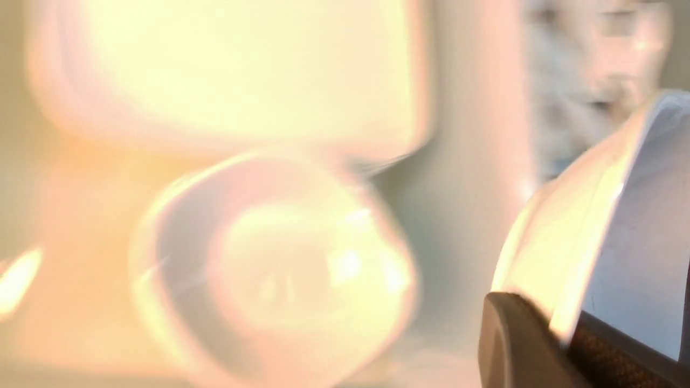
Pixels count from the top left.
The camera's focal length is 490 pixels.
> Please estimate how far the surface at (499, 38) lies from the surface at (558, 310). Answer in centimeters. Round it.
39
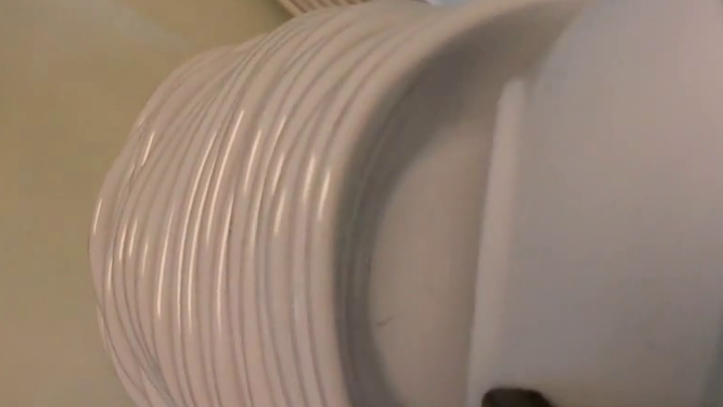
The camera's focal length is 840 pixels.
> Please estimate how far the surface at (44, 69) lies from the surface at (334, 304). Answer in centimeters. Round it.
16
